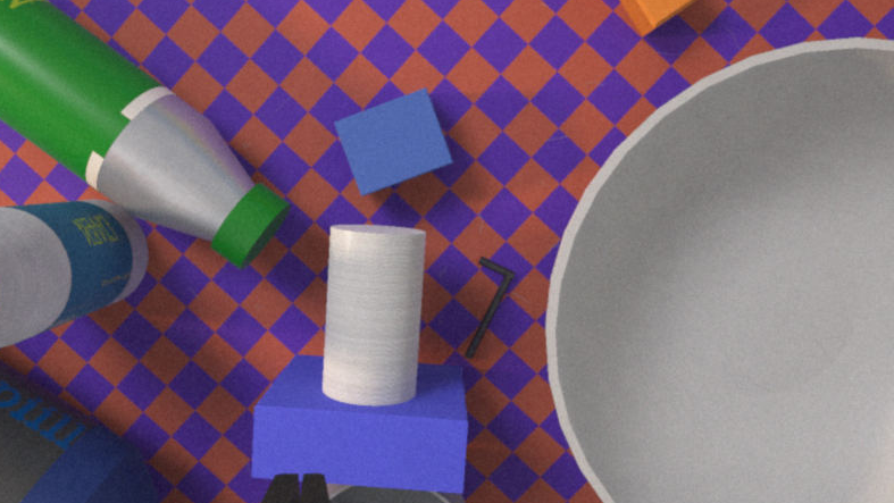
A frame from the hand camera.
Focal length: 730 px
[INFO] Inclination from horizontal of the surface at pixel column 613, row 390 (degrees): 43°
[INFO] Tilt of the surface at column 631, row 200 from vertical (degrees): 47°
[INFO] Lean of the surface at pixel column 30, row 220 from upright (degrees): 1°
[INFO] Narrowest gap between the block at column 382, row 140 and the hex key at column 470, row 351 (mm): 38 mm
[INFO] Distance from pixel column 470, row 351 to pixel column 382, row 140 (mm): 90 mm
